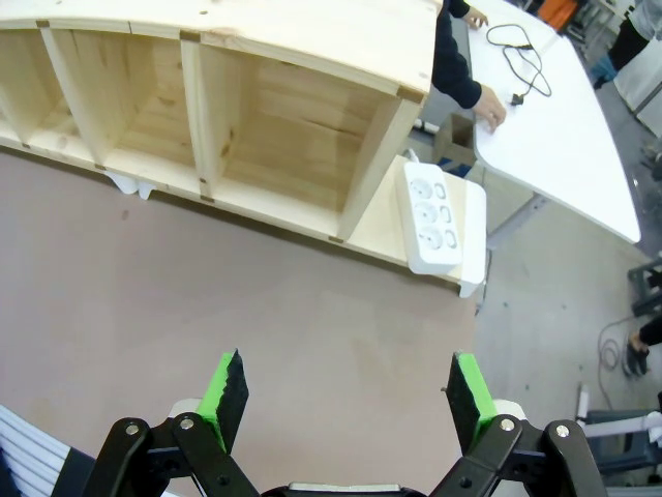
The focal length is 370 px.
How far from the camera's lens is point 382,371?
52.1cm

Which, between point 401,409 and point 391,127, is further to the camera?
point 401,409

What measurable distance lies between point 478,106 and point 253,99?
0.520 meters

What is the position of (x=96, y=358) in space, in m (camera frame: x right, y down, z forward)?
(-0.328, 0.142, 0.438)

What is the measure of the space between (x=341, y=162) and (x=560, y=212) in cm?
209.0

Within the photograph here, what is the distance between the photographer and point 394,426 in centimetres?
49.2

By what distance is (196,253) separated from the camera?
533 mm

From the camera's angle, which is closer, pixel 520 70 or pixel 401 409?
pixel 401 409

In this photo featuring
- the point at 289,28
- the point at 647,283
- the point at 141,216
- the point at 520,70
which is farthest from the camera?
the point at 647,283

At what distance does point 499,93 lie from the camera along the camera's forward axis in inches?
35.52

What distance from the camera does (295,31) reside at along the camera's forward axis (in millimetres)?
276

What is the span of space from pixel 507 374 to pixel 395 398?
4.285 ft

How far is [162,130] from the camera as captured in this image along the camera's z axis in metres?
0.526

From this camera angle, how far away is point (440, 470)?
0.476 meters

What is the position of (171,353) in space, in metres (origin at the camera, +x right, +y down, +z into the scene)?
(-0.219, 0.132, 0.468)

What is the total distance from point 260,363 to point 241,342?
0.129 feet

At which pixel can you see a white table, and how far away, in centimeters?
[559, 136], 90.0 centimeters

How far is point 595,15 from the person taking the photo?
10.139 ft

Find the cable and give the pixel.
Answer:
[537, 62]
